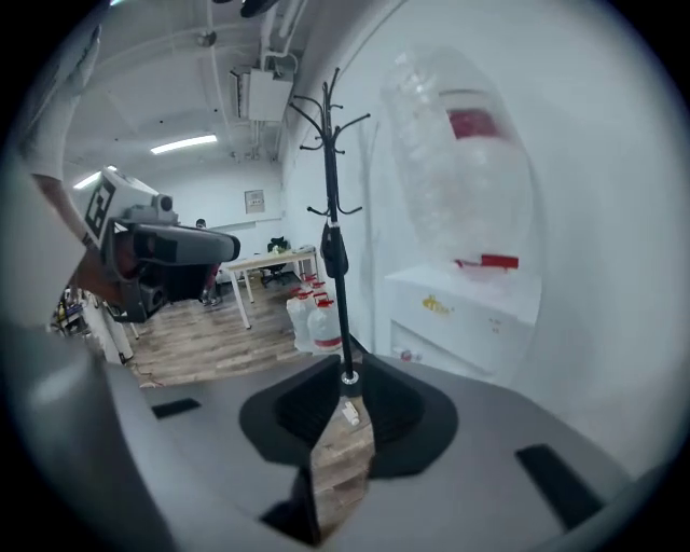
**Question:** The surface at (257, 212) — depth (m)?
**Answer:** 3.562 meters

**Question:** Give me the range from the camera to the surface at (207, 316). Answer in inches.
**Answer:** 78.9 inches

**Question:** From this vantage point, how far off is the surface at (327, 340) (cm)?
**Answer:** 111.0 centimeters

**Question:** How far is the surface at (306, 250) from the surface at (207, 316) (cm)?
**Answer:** 192.5 centimeters

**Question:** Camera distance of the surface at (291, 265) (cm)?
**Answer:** 394.9 centimeters

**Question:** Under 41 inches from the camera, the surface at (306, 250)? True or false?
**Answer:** false

